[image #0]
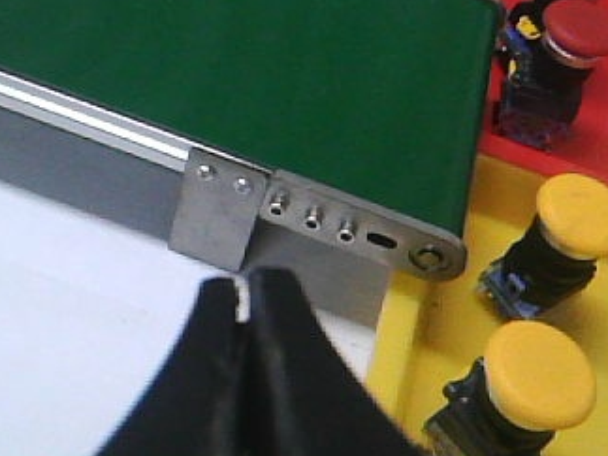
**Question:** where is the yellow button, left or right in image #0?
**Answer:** right

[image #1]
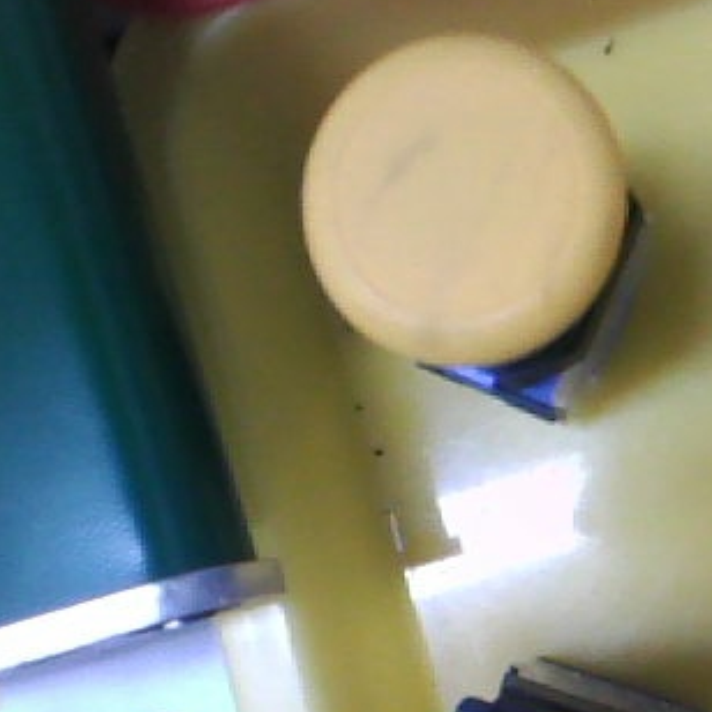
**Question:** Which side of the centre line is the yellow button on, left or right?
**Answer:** right

